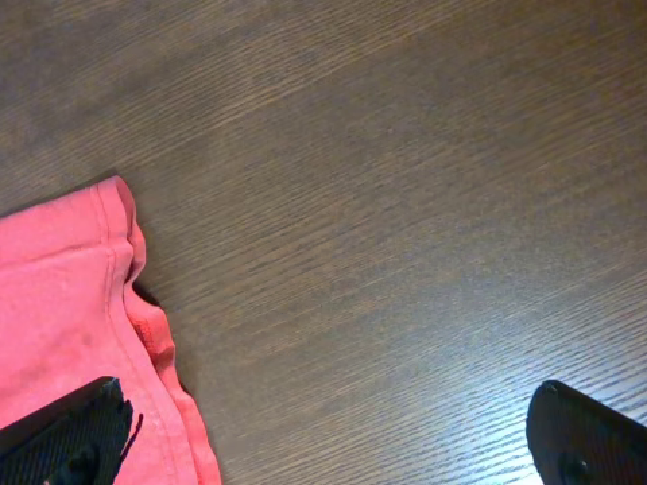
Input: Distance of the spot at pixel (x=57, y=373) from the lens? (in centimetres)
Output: ~26.7 centimetres.
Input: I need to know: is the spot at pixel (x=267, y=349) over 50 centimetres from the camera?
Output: Nope.
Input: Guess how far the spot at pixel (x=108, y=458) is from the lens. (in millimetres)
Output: ~88 millimetres.
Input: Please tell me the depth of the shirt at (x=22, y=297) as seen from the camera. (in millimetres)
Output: ~267 millimetres.
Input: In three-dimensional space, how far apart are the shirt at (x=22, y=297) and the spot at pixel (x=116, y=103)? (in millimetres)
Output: ~132 millimetres.
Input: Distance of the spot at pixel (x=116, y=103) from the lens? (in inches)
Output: ~10.5 inches.
